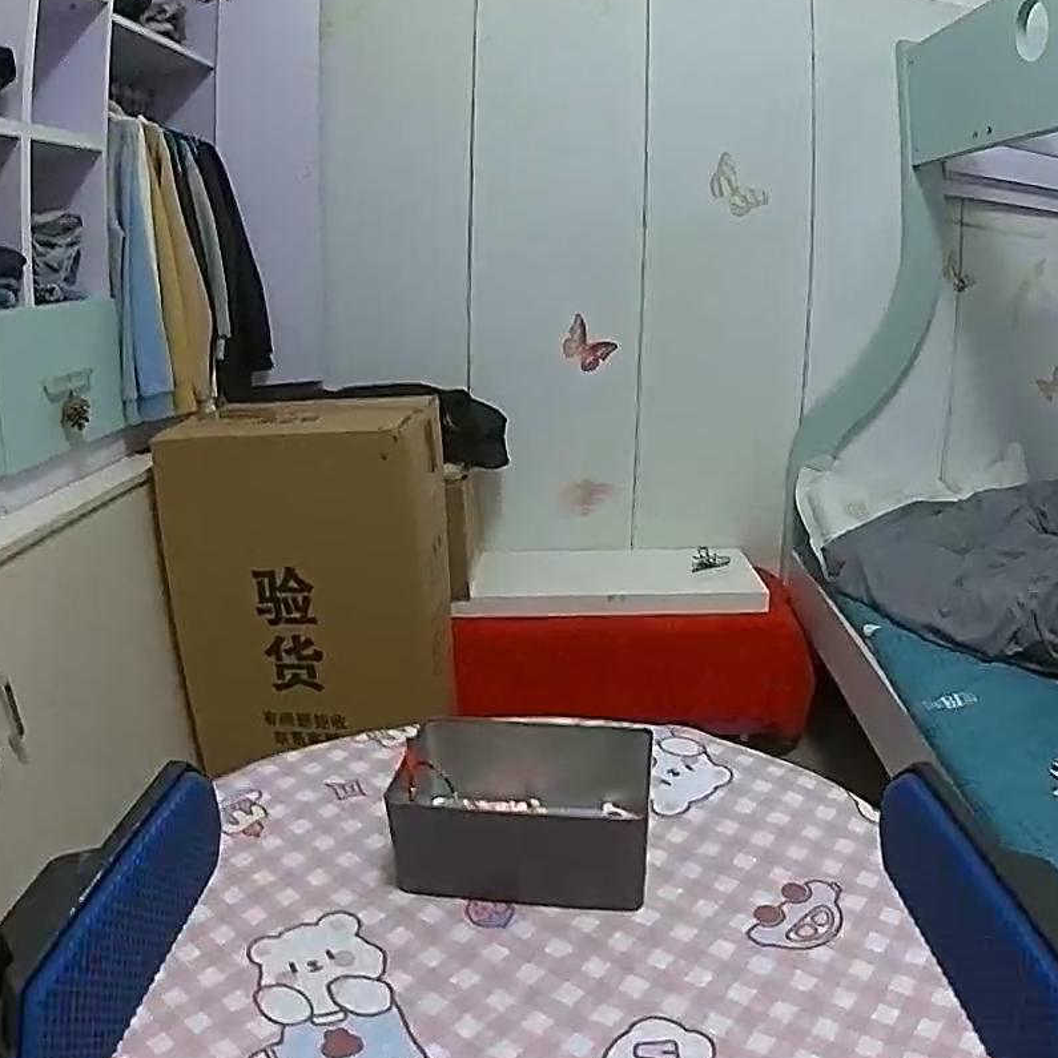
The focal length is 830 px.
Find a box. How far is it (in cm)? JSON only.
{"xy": [574, 847], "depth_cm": 41.7}
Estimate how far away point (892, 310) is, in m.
1.786
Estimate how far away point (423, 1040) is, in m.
0.340
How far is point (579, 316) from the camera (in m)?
1.841
